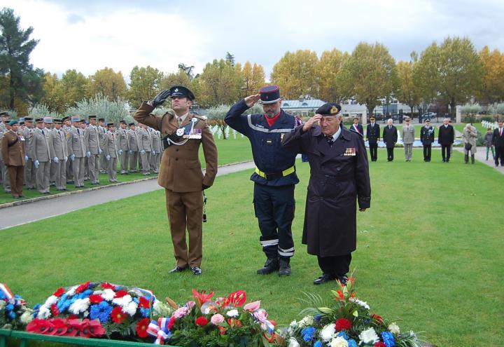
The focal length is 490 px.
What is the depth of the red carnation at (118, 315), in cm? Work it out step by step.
Edge pixels: (110, 315), (127, 315)
Actual size ≈ 13.0 cm
Size in pixels = 127 - 110 = 17 px
Distance = focal length × actual size / size in pixels = 490 × 13.0 / 17 = 374.7 cm
